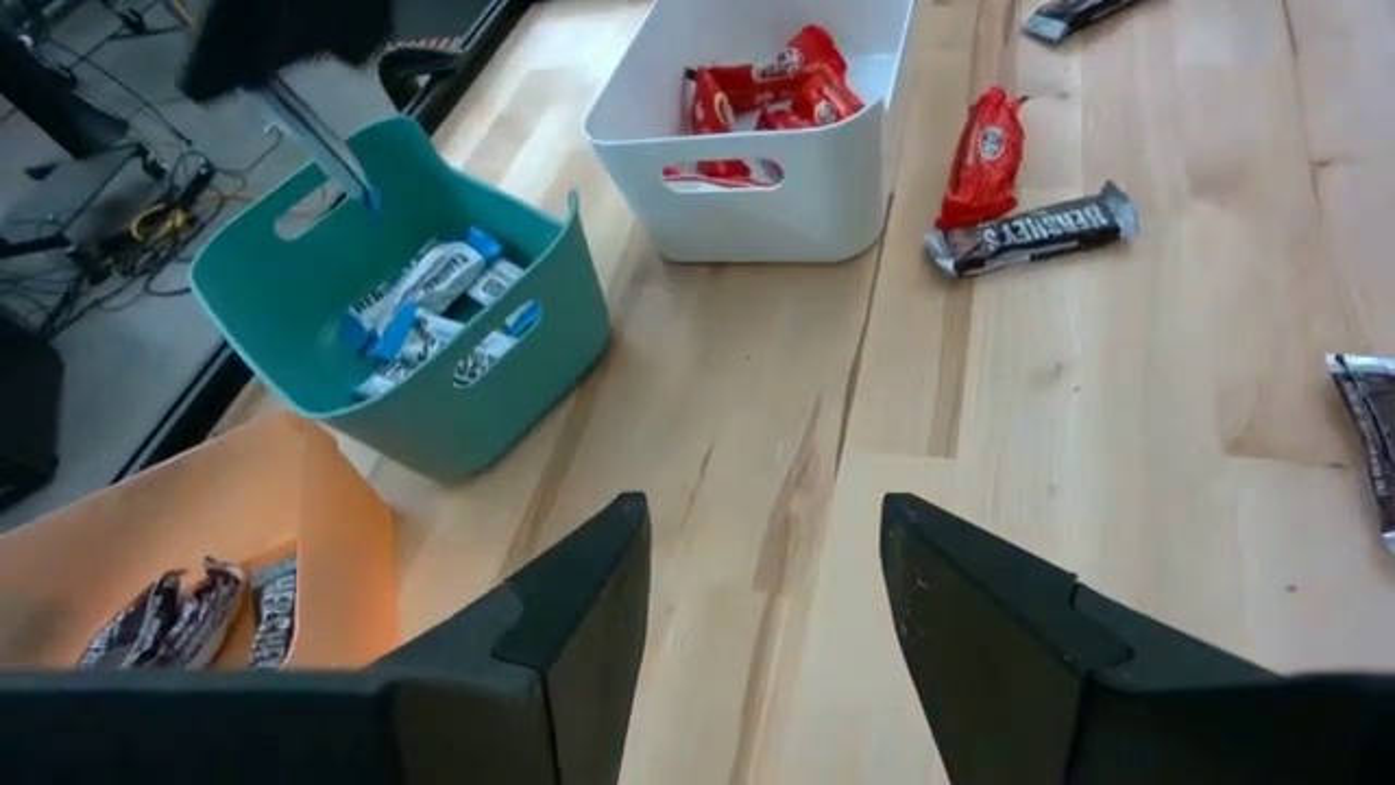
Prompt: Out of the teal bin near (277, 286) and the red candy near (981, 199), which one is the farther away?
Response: teal bin

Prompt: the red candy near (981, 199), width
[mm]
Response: 30

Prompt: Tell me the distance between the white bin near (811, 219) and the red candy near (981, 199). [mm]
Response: 79

